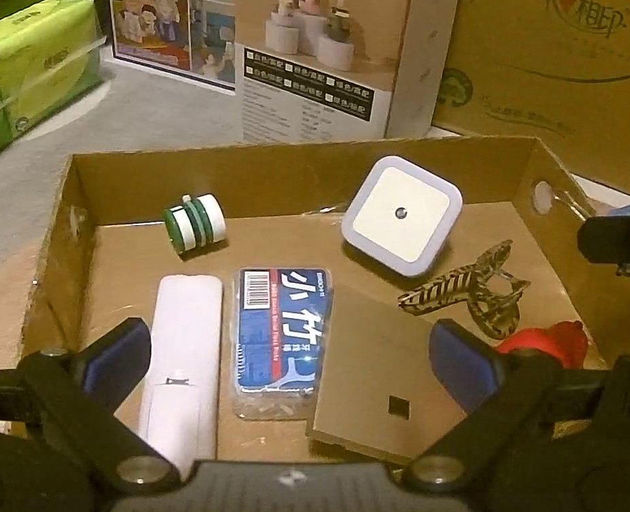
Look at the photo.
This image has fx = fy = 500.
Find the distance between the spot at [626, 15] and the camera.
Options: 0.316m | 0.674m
0.316m
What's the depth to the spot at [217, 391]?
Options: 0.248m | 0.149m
0.248m
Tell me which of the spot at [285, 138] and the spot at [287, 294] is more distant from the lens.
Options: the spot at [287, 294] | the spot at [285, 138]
the spot at [285, 138]
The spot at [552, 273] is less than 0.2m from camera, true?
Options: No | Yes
No
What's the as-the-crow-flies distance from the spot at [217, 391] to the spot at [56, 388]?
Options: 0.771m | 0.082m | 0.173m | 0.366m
0.173m
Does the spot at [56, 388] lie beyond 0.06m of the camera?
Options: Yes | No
Yes
